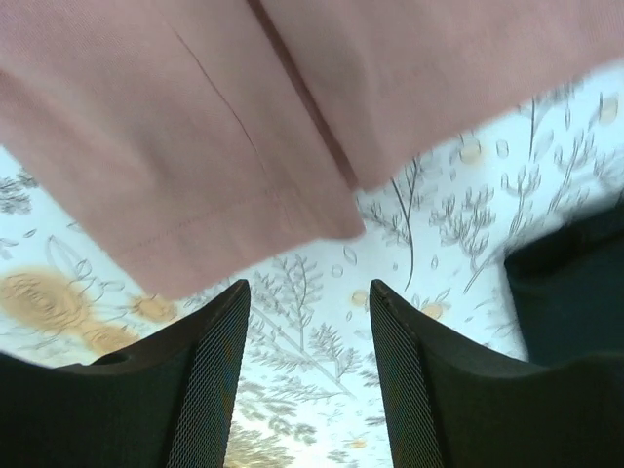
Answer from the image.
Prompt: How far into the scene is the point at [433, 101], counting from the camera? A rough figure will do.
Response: 14 centimetres

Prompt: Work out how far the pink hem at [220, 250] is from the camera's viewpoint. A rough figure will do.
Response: 18 centimetres

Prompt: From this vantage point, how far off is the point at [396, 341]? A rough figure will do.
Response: 10 centimetres

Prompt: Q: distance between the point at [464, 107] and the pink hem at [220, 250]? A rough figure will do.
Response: 12 centimetres

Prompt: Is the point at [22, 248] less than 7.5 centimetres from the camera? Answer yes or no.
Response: no

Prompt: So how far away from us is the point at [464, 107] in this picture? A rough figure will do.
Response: 15 centimetres

